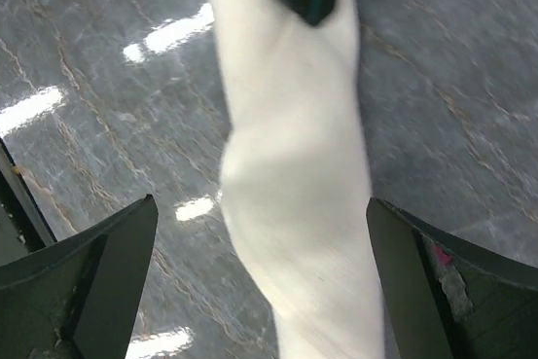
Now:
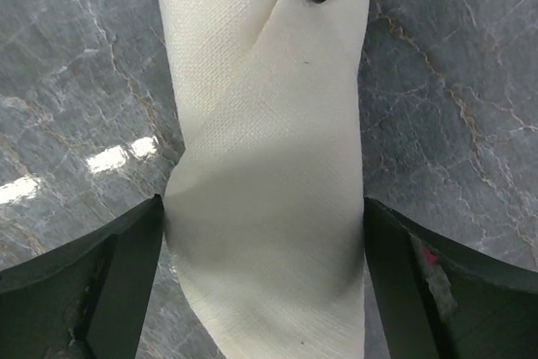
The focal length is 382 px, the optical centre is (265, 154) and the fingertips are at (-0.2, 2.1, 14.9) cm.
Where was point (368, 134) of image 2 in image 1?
[373, 127]
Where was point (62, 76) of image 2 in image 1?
[157, 97]
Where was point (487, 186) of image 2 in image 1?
[486, 169]
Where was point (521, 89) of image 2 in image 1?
[499, 84]
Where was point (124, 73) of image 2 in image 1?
[196, 92]
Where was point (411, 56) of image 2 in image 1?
[400, 65]
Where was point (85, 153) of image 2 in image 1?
[169, 150]
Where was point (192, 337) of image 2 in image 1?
[247, 305]
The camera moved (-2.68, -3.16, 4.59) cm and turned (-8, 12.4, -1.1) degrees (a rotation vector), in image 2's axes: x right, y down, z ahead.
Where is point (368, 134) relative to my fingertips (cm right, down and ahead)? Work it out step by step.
In image 1: (373, 127)
Lens distortion: small
With the camera's turn undone = (373, 127) rotated by (8, -12.4, 1.1) degrees = (290, 76)
Disparity in x = 290 - 368 = -78 px
Pixels from centre = 290 - 265 = 25 px
Depth = (focal length * move right - pixels from centre * move ahead) / disparity = (382 * (-2.68) - 25 * 4.59) / (-78) = (-1023.76 - 114.75) / (-78) = -1138.51 / (-78) = 14.6 cm
Right of the camera = (x - centre x) * depth / focal length = (368 - 265) * 14.6 / 382 = 3.9 cm
Down from the camera = (y - centre y) * depth / focal length = (134 - 154) * 14.6 / 382 = -0.8 cm
From the fingertips = (right, down, depth) - fingertips = (3.9, -0.8, 14.6) - (-0.2, 2.1, 14.9) = (4.1, -2.9, -0.3) cm
If I closed now, would that point be between the fingertips? no
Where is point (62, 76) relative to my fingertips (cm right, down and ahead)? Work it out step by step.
In image 1: (157, 97)
Lens distortion: small
With the camera's turn undone = (157, 97) rotated by (8, -12.4, 1.1) degrees = (56, 29)
Disparity in y = 29 - 76 = -47 px
Pixels from centre = 29 - 154 = -125 px
Depth = (focal length * move down - pixels from centre * move ahead) / disparity = (382 * (-3.16) - (-125) * 4.59) / (-47) = (-1207.12 - (-573.75)) / (-47) = -633.37 / (-47) = 13.5 cm
Right of the camera = (x - centre x) * depth / focal length = (62 - 265) * 13.5 / 382 = -7.2 cm
Down from the camera = (y - centre y) * depth / focal length = (76 - 154) * 13.5 / 382 = -2.8 cm
From the fingertips = (right, down, depth) - fingertips = (-7.2, -2.8, 13.5) - (-0.2, 2.1, 14.9) = (-7.0, -4.9, -1.4) cm
If I closed now, would that point be between the fingertips? no
